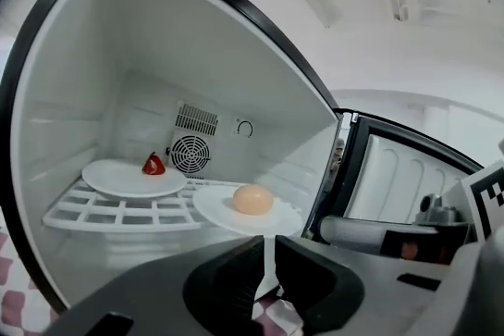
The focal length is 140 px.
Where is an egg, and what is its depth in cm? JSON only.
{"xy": [252, 201], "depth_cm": 16.6}
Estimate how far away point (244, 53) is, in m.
0.121
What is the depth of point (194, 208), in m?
0.157
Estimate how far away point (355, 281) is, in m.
0.046
